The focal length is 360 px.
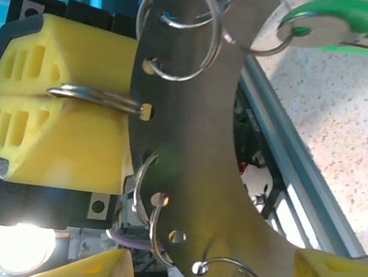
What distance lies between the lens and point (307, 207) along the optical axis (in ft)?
0.954

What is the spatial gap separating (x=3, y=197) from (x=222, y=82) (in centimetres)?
10.9

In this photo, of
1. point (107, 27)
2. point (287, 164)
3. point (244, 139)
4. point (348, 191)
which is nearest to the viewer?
point (107, 27)

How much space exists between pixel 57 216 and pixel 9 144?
0.063 meters

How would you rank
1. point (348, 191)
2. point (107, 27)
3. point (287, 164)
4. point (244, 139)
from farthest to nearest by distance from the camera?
point (244, 139) → point (287, 164) → point (348, 191) → point (107, 27)

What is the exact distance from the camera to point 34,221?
0.156 m

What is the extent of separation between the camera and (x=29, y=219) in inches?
6.08

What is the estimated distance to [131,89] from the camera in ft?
0.290

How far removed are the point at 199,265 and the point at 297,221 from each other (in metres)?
0.231

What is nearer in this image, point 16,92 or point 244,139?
point 16,92

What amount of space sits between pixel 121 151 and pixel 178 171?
0.017 m

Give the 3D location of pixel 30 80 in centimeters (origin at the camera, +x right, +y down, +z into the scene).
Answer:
(-4.3, -1.7, 10.5)

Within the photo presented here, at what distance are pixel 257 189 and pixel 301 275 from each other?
1.000 feet

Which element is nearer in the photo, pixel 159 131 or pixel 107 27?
pixel 159 131

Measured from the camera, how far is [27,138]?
0.099m

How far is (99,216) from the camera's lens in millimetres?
174

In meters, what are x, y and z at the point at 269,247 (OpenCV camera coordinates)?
(0.024, 0.030, 0.099)

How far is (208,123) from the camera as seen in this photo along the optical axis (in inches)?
3.57

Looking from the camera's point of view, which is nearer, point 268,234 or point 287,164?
point 268,234

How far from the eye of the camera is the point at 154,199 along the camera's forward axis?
0.092 m

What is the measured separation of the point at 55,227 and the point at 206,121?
0.103m

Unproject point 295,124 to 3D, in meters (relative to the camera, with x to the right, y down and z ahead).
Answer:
(0.100, -0.013, 0.317)

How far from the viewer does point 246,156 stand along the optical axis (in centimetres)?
40.6
